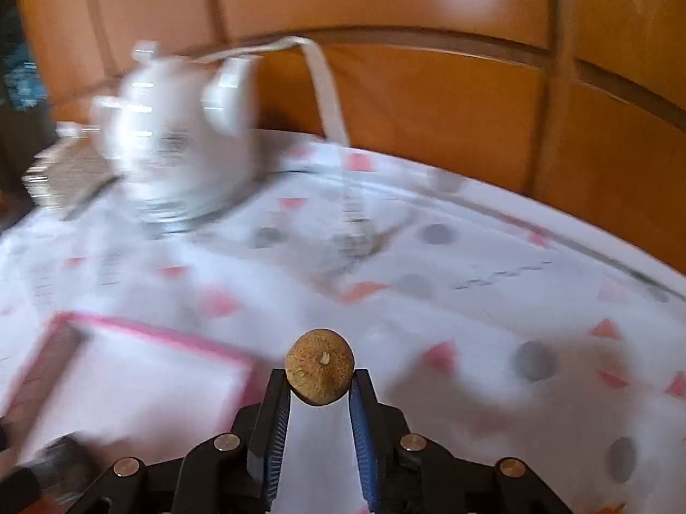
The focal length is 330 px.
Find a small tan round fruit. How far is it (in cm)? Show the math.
Position in the image: (321, 365)
Edge pixels: (295, 341), (346, 392)
Span in the image = √((346 − 295)² + (392 − 341)²) = 72 px
Actual span ≈ 2.6 cm
Distance = focal length × actual span ÷ span in the image = 330 × 2.6 ÷ 72 = 11.9 cm
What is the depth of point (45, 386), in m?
0.199
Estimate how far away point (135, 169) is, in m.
0.280
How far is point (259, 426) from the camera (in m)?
0.087
